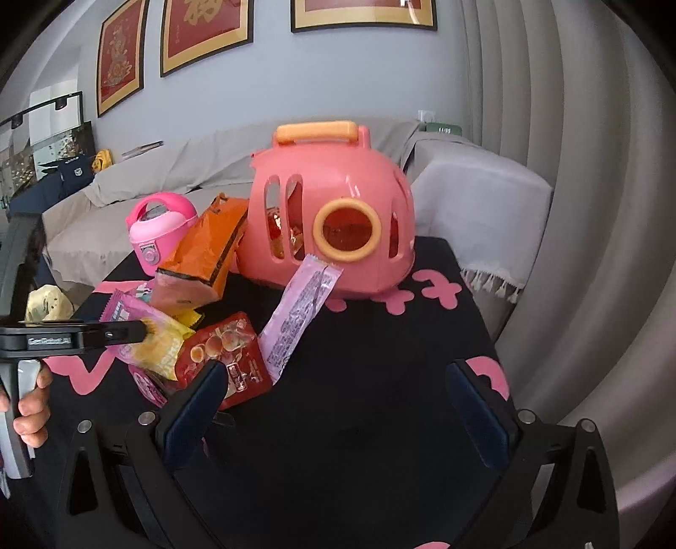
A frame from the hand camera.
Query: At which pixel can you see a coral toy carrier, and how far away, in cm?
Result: [334, 220], 21.6 centimetres
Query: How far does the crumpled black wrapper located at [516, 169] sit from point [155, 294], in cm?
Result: not visible
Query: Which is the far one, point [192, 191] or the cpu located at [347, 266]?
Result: not found
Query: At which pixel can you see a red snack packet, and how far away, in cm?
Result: [228, 355], 18.4 centimetres
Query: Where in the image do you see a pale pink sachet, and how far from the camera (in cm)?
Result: [304, 313], 21.2 centimetres
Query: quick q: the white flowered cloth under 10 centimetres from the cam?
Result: not visible
